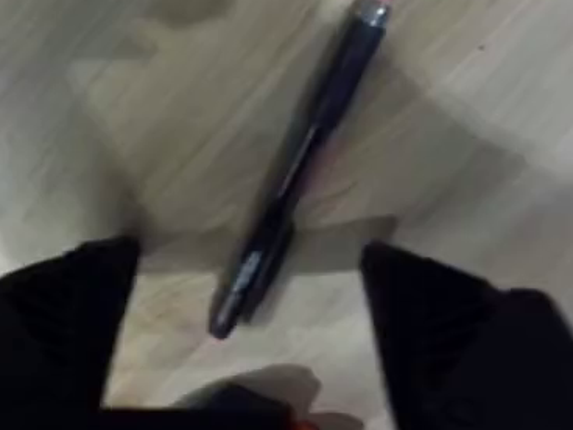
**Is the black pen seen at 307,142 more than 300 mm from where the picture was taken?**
No

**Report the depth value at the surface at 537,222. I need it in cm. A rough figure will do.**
Approx. 22 cm

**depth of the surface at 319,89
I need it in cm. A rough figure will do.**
Approx. 18 cm

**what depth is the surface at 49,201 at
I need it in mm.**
Approx. 184 mm

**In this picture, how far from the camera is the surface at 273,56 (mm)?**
Approx. 172 mm

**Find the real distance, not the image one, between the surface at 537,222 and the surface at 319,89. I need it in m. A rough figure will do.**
Approx. 0.10 m

